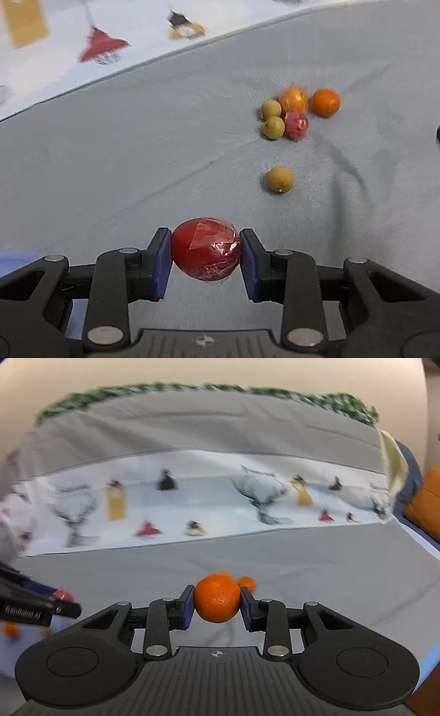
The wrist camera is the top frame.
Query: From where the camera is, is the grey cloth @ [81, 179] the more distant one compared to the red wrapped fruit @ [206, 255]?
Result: yep
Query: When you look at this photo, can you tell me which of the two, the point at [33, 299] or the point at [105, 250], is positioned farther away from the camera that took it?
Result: point at [105, 250]
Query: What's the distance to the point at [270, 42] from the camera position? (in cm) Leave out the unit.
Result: 50.9
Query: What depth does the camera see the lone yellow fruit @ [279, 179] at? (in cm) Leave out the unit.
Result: 34.1
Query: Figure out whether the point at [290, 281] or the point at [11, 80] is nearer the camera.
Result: point at [290, 281]
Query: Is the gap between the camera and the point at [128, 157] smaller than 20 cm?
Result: nope
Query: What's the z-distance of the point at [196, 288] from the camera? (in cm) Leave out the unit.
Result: 28.2
